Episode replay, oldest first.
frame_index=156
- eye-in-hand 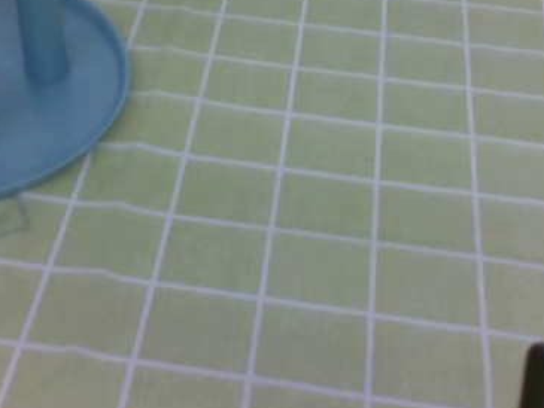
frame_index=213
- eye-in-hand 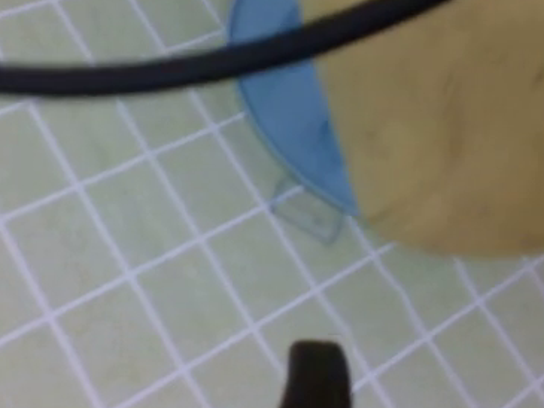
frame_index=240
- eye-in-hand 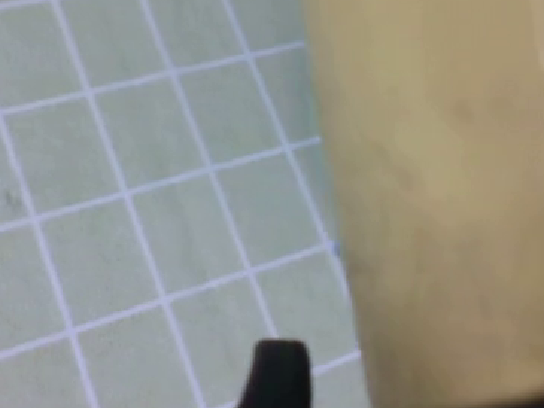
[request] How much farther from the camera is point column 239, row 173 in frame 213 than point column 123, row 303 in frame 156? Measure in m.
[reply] 0.061
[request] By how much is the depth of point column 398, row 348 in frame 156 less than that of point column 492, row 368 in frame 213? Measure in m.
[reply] 0.077
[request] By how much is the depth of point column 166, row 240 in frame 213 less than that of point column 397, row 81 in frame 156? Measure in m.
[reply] 0.085
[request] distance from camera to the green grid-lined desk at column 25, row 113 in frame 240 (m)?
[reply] 0.381
